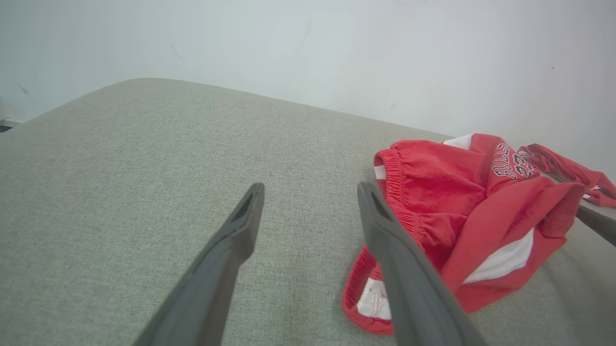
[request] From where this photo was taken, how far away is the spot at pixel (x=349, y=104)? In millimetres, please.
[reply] The depth is 655 mm.
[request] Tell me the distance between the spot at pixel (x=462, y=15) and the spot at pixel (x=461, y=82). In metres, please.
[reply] roughly 0.164 m
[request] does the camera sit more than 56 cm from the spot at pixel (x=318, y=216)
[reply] nope
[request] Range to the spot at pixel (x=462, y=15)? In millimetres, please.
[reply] 533 mm, roughly.
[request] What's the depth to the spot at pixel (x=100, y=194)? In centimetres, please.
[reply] It's 19.7 cm away.
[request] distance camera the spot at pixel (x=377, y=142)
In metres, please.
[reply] 0.373 m.
